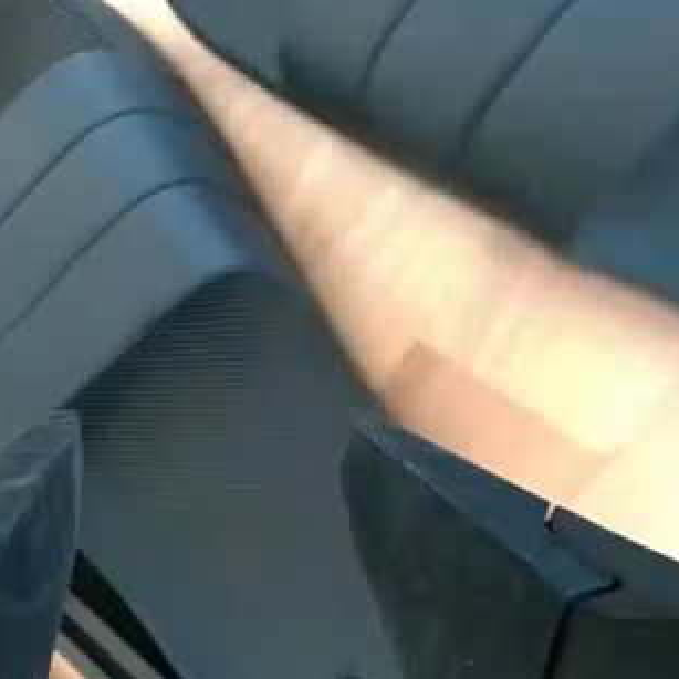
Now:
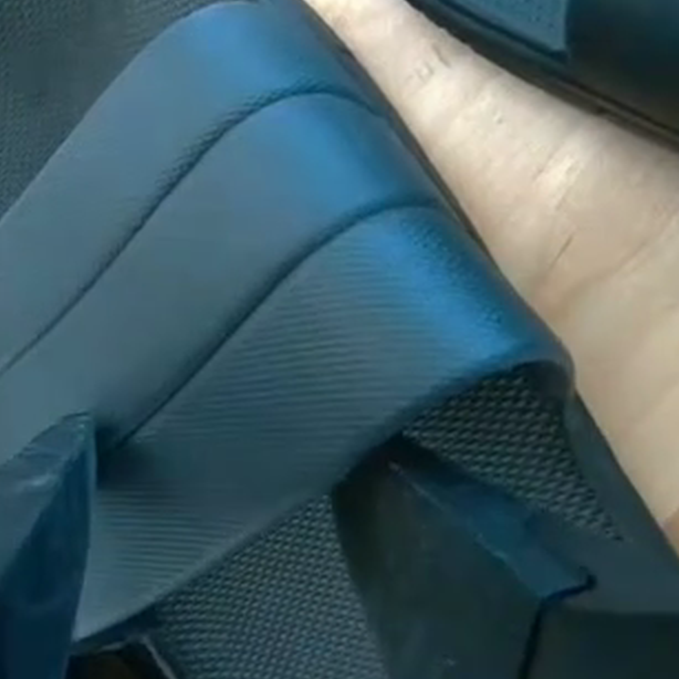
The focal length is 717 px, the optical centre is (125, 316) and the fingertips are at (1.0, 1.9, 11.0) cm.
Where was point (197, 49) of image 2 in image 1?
[68, 84]
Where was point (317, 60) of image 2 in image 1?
[142, 92]
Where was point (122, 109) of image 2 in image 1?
[21, 122]
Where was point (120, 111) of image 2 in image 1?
[19, 124]
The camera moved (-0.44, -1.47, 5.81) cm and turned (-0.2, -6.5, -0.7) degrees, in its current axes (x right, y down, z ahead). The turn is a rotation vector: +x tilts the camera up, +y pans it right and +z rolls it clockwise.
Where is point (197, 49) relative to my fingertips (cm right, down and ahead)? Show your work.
Match in image 1: (68, 84)
Lens distortion: small
With the camera's turn undone = (68, 84) rotated by (0.2, 6.5, 0.7) degrees = (152, 82)
Disparity in x = 152 - 197 = -45 px
Pixels from centre = 152 - 125 = 27 px
Depth = (focal length * move right - pixels from centre * move ahead) / disparity = (717 * (-0.44) - 27 * 5.81) / (-45) = (-315.48 - 156.87) / (-45) = -472.35 / (-45) = 10.5 cm
Right of the camera = (x - centre x) * depth / focal length = (197 - 125) * 10.5 / 717 = 1.1 cm
Down from the camera = (y - centre y) * depth / focal length = (49 - 316) * 10.5 / 717 = -3.9 cm
Offset = (right, down, depth) - fingertips = (1.1, -3.9, 10.5) - (1.0, 1.9, 11.0) = (0.1, -5.8, -0.5) cm
Between the fingers? no
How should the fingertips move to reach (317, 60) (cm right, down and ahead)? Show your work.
Match in image 1: (142, 92)
Lens distortion: small
With the camera's turn undone = (142, 92) rotated by (0.2, 6.5, 0.7) degrees = (227, 88)
Disparity in x = 227 - 317 = -90 px
Pixels from centre = 227 - 125 = 102 px
Depth = (focal length * move right - pixels from centre * move ahead) / disparity = (717 * (-0.44) - 102 * 5.81) / (-90) = (-315.48 - 592.62) / (-90) = -908.1 / (-90) = 10.1 cm
Right of the camera = (x - centre x) * depth / focal length = (317 - 125) * 10.1 / 717 = 2.7 cm
Down from the camera = (y - centre y) * depth / focal length = (60 - 316) * 10.1 / 717 = -3.6 cm
Offset = (right, down, depth) - fingertips = (2.7, -3.6, 10.1) - (1.0, 1.9, 11.0) = (1.7, -5.5, -0.9) cm
Between the fingers? no
